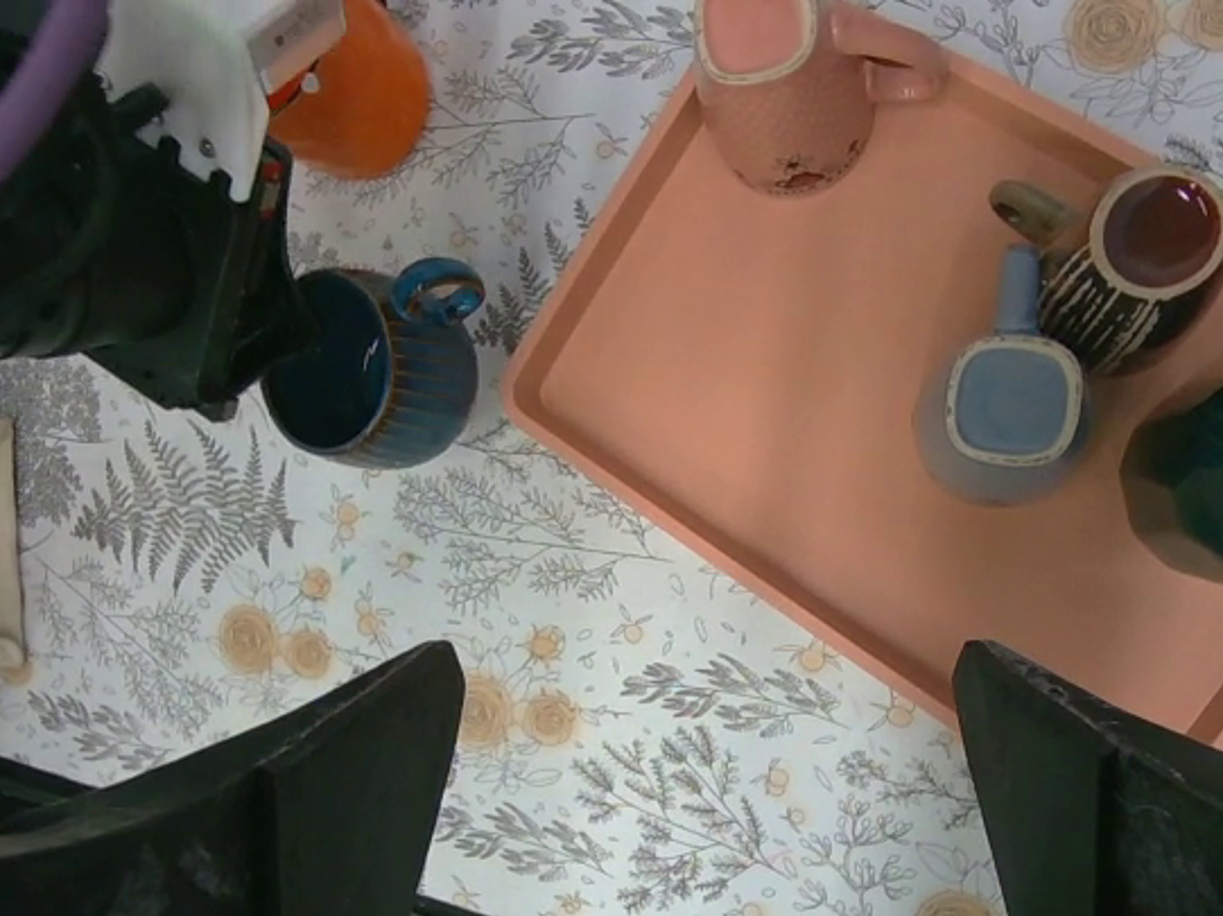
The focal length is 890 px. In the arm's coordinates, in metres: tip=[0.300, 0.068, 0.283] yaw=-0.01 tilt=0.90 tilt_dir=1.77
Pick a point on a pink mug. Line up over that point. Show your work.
Pink mug: pixel (796, 73)
Where the gripper would land: (854, 594)
Error right in the image ≈ -0.007 m
Error up in the image ≈ 0.185 m
Image right, in the arm's axes = (cos(yaw), sin(yaw)) = (cos(-0.01), sin(-0.01)) = (1.000, -0.010)
Image up, in the arm's axes = (-sin(yaw), cos(yaw)) = (0.010, 1.000)
Move = error right * image right + error up * image up = -0.007 * (1.000, -0.010) + 0.185 * (0.010, 1.000) = (-0.005, 0.185) m
New position = tip + move = (0.300, 0.068) + (-0.005, 0.185) = (0.295, 0.253) m
Distance to move = sqrt((-0.005)^2 + 0.185^2) = 0.185 m
Already lined up (within 0.02 m)? 0.185 >= 0.02, so no
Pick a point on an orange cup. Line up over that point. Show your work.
Orange cup: pixel (358, 125)
Where the gripper would land: (854, 594)
Error right in the image ≈ -0.223 m
Error up in the image ≈ 0.222 m
Image right, in the arm's axes = (cos(yaw), sin(yaw)) = (cos(-0.01), sin(-0.01)) = (1.000, -0.010)
Image up, in the arm's axes = (-sin(yaw), cos(yaw)) = (0.010, 1.000)
Move = error right * image right + error up * image up = -0.223 * (1.000, -0.010) + 0.222 * (0.010, 1.000) = (-0.221, 0.224) m
New position = tip + move = (0.300, 0.068) + (-0.221, 0.224) = (0.079, 0.292) m
Distance to move = sqrt((-0.221)^2 + 0.224^2) = 0.315 m
Already lined up (within 0.02 m)? 0.315 >= 0.02, so no
